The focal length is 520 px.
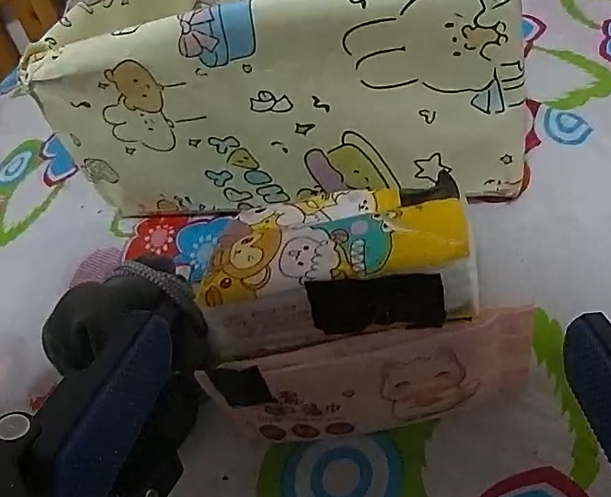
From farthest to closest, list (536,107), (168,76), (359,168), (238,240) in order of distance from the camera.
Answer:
(536,107) → (359,168) → (168,76) → (238,240)

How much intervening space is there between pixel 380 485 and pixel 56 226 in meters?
0.223

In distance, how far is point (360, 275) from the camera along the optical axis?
0.411ft

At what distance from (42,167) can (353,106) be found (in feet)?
0.808

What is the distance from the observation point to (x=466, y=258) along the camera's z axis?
12.0 cm

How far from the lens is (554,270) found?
17.2 cm

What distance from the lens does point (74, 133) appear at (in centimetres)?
20.3

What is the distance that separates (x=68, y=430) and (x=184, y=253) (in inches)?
6.18

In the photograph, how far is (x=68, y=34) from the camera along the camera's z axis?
20.7 cm

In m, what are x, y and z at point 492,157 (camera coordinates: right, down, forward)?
(0.068, -0.032, 0.179)

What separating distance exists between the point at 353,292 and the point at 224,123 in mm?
92

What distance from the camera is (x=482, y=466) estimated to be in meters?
0.138

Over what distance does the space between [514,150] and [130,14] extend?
8.07 inches

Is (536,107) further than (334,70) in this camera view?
Yes

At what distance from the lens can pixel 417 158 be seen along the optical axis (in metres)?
0.185

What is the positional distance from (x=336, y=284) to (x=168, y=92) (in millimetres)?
100

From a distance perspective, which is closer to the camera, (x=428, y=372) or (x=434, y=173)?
(x=428, y=372)

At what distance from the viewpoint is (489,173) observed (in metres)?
0.185

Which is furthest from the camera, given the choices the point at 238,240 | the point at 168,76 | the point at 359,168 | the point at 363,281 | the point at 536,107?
the point at 536,107

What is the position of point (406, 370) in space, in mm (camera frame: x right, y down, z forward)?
(26, 33, 136)

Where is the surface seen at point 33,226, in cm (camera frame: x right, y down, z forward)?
(-16.2, -0.8, 28.0)

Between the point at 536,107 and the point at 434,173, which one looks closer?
the point at 434,173

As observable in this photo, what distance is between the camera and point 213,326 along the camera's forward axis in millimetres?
138
